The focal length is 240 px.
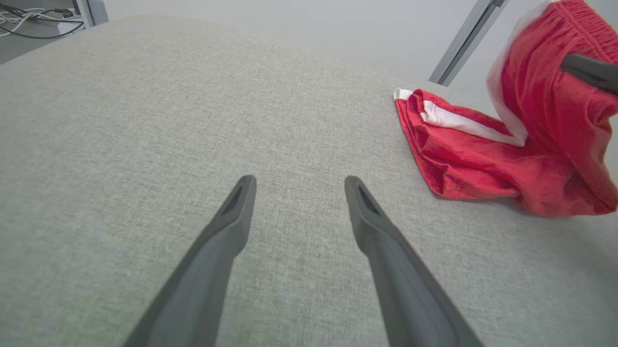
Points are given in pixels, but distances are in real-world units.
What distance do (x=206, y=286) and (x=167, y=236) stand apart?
79 millimetres

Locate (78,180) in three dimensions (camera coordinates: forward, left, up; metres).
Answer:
(0.135, 0.137, -0.008)

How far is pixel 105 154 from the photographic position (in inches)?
5.85

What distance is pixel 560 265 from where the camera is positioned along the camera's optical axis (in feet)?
0.539

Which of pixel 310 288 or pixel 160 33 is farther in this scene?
pixel 160 33

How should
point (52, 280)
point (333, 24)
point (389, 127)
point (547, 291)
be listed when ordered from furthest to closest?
point (333, 24)
point (389, 127)
point (547, 291)
point (52, 280)

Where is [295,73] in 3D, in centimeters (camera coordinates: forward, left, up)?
(26.8, 1.6, 10.5)

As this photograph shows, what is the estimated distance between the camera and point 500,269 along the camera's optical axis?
0.153 meters

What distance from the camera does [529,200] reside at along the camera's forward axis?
17.6cm

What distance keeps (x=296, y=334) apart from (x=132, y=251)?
92mm

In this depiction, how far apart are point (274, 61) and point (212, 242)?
0.256 meters

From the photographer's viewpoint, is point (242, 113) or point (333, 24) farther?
point (333, 24)

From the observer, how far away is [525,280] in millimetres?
151

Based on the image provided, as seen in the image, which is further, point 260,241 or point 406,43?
point 406,43

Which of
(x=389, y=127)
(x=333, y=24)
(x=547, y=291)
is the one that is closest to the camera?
(x=547, y=291)

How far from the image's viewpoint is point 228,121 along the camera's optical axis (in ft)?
0.620

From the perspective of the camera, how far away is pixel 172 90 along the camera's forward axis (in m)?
0.202

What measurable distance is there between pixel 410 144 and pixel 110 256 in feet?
0.737

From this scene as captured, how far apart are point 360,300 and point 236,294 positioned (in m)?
0.064

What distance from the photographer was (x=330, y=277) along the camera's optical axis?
0.423 feet

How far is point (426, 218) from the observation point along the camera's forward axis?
0.166 m

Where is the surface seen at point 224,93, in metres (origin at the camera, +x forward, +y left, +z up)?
(0.213, 0.076, 0.066)

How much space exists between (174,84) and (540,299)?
32.0 centimetres
